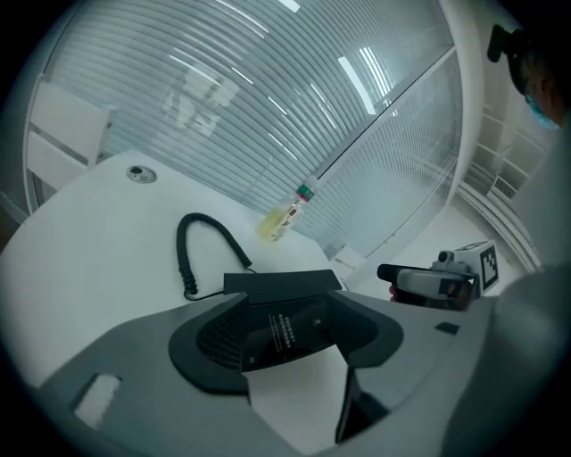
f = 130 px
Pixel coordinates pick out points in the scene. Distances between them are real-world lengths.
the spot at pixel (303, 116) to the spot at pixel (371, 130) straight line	25.4 cm.
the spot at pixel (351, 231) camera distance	78.8 cm.
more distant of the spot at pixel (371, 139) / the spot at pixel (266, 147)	The spot at pixel (371, 139).
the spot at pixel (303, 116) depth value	32.2 cm.
